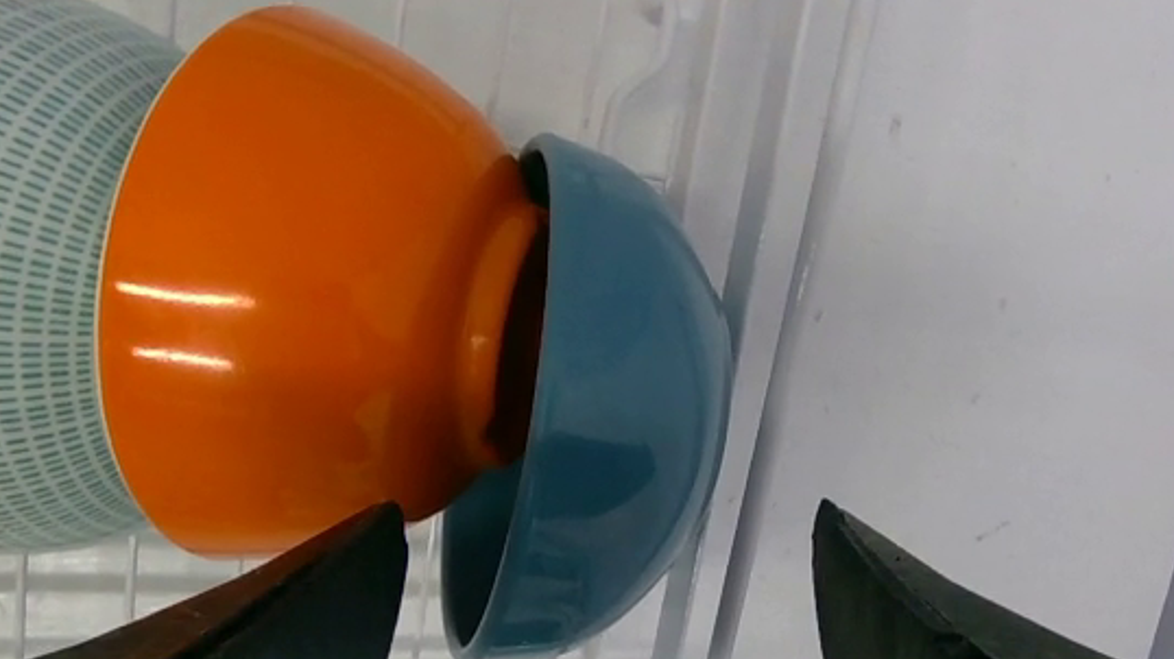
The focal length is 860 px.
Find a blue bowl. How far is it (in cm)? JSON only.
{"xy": [561, 535], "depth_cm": 14.6}
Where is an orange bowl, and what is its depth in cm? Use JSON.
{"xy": [324, 230], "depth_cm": 14.1}
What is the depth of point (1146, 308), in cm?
38.0
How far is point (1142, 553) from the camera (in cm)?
41.8
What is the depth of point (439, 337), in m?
0.153
